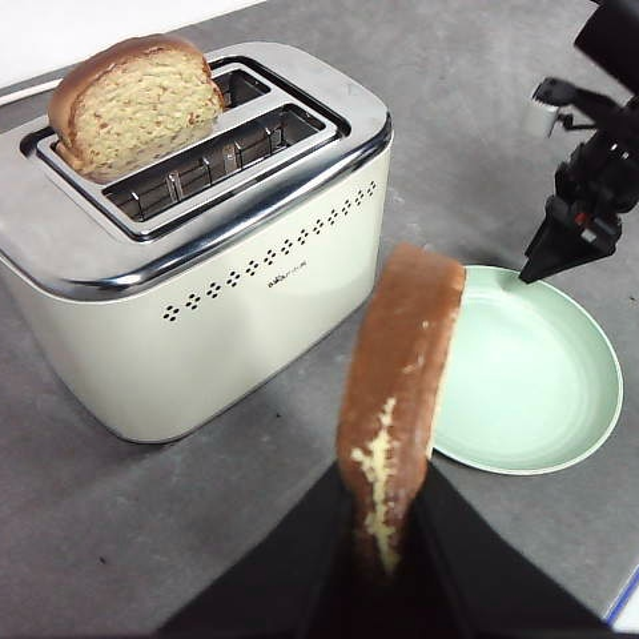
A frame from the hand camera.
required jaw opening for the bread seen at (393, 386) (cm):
1.5
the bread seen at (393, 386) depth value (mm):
92
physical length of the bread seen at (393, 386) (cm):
5.4
